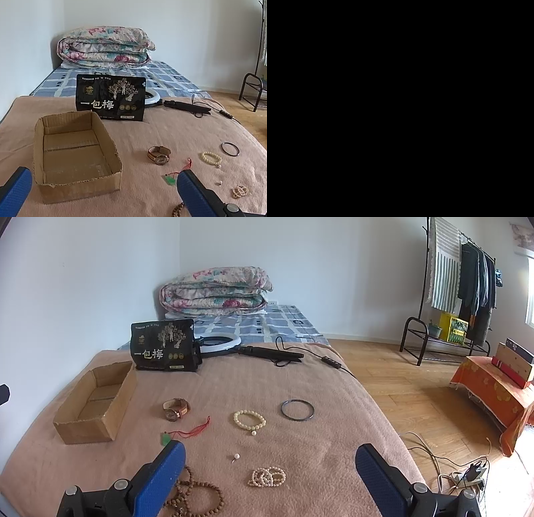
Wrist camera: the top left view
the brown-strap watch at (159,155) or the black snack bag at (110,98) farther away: the black snack bag
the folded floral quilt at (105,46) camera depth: 1.251 m
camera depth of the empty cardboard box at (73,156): 0.409 m
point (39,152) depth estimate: 0.359 m
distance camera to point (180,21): 1.702 m
